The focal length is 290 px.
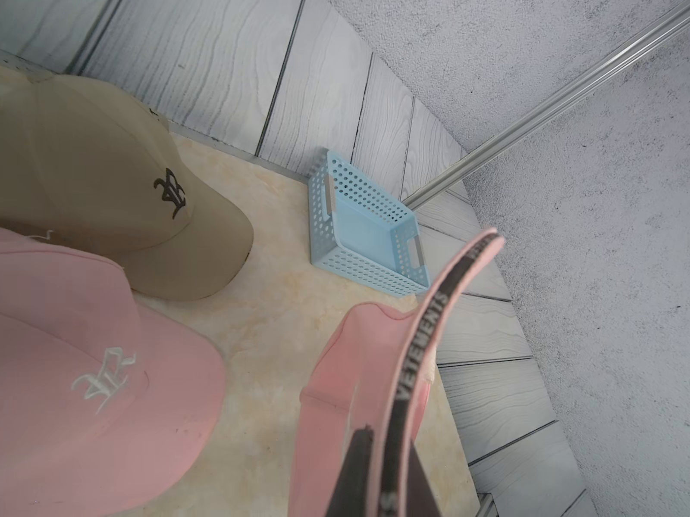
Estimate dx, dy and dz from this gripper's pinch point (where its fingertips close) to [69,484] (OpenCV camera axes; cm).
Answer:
(-22.1, 10.8, 14.5)

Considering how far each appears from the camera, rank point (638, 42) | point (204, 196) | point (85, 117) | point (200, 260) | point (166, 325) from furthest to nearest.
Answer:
point (638, 42)
point (204, 196)
point (200, 260)
point (166, 325)
point (85, 117)

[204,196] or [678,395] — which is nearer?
[204,196]

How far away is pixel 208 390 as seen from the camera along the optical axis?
311 millimetres

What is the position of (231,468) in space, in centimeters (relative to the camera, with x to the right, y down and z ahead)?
(-12.0, 21.3, 31.4)

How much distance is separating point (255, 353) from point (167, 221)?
178 mm

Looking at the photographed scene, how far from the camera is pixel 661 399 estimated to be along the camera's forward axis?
0.451 m

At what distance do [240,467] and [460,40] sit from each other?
62.7cm

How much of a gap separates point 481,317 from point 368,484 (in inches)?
27.30

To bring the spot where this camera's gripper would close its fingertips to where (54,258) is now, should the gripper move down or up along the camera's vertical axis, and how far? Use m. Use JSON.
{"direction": "up", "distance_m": 0.055}

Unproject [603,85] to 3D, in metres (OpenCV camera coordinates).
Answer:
(0.513, -0.322, 0.543)

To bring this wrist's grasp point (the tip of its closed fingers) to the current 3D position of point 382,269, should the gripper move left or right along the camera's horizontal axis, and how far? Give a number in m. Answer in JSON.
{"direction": "right", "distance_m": 0.064}

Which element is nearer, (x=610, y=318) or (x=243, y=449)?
(x=243, y=449)

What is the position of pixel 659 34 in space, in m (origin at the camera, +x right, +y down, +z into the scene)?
(0.553, -0.371, 0.478)

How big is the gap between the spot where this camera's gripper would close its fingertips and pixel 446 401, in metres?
0.652

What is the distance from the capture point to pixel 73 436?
213mm

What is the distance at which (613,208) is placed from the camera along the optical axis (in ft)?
1.732

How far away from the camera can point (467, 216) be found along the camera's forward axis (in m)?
0.712

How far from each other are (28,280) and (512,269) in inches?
28.98

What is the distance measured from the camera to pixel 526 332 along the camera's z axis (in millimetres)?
609

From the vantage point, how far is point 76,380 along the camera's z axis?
200 mm

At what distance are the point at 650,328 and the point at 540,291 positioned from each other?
18.6 centimetres

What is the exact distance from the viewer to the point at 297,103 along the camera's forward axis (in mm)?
470

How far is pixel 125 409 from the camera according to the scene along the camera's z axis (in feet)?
0.828

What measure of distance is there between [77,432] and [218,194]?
29.2cm

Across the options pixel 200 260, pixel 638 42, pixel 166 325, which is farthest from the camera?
pixel 638 42

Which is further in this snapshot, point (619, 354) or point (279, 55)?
point (619, 354)
